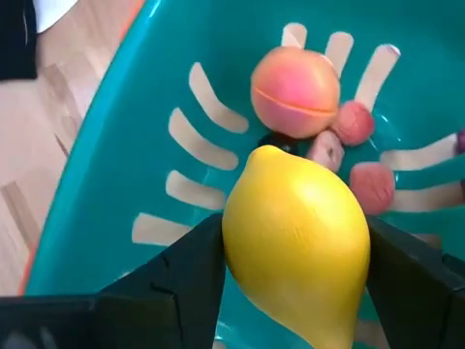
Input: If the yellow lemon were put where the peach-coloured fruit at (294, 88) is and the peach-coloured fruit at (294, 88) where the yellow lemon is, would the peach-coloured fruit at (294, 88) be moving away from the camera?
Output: No
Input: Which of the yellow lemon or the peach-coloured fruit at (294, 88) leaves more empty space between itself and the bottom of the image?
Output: The peach-coloured fruit
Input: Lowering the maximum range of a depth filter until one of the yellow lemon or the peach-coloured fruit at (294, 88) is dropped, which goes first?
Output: The peach-coloured fruit
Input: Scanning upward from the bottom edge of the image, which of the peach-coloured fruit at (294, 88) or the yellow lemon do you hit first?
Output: The yellow lemon
